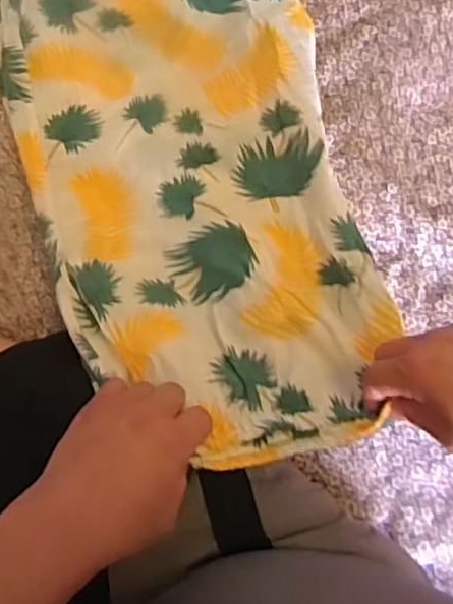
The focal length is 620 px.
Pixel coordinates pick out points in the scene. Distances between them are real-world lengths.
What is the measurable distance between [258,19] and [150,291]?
0.890 ft

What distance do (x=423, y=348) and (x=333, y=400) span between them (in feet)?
0.314

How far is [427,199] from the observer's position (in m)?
0.592

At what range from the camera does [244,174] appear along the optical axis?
556 millimetres

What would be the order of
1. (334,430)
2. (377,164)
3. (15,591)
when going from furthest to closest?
(377,164), (334,430), (15,591)

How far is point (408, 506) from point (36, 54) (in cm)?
51.8

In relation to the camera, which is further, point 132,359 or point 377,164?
point 377,164

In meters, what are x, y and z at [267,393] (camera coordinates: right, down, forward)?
(0.028, 0.063, 0.488)

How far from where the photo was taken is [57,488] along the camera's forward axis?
37.4cm

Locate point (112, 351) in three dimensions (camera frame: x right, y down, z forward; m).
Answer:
(-0.091, 0.036, 0.497)

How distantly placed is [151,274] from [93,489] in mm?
206

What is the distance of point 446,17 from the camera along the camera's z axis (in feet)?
1.984

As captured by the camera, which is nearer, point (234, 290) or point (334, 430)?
point (334, 430)

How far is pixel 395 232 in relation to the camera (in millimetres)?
592

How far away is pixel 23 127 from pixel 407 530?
1.568 ft

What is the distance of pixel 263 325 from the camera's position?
50.6cm

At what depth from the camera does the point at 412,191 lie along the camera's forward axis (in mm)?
591

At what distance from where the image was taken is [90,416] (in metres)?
0.403

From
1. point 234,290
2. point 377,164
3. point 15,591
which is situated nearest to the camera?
point 15,591

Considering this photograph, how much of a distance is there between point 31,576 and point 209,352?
20.5cm

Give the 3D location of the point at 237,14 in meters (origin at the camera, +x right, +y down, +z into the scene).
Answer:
(0.012, -0.273, 0.552)

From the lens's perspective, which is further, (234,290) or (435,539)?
(435,539)

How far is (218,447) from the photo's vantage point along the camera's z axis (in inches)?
17.91
